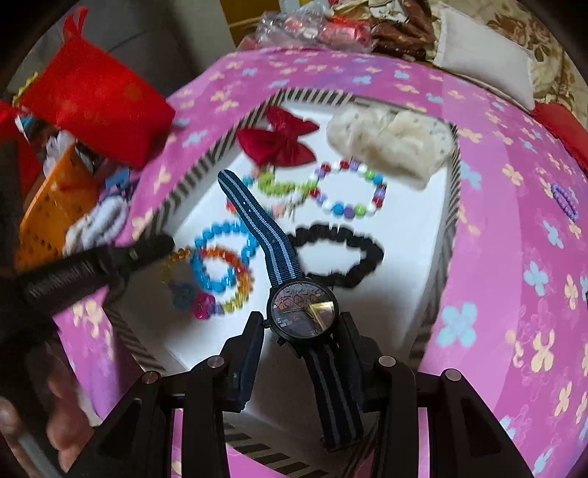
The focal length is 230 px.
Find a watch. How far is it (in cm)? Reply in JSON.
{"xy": [303, 309], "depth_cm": 11.9}
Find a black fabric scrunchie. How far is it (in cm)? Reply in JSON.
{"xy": [341, 234], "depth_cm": 16.5}
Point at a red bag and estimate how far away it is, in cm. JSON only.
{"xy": [127, 135], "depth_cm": 21.7}
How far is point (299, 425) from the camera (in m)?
0.121
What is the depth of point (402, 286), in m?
0.149
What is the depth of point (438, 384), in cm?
6.3
